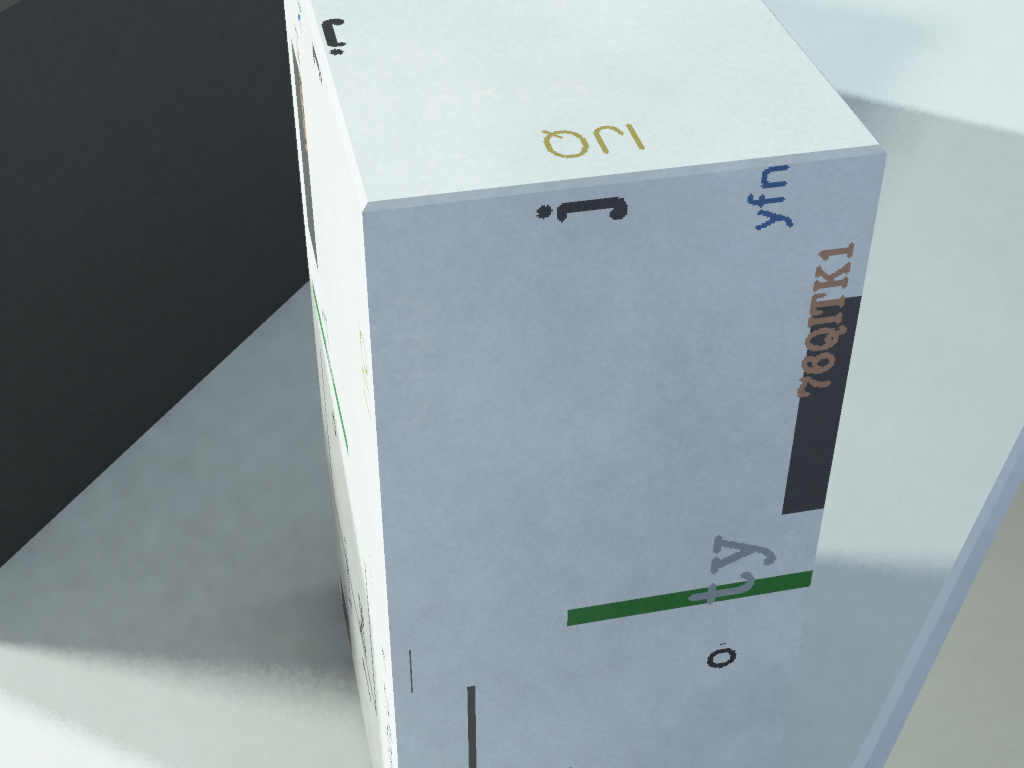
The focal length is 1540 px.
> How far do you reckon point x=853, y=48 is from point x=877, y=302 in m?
0.160m
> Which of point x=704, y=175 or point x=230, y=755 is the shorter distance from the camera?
Point x=704, y=175
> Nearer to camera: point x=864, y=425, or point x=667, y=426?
Point x=667, y=426
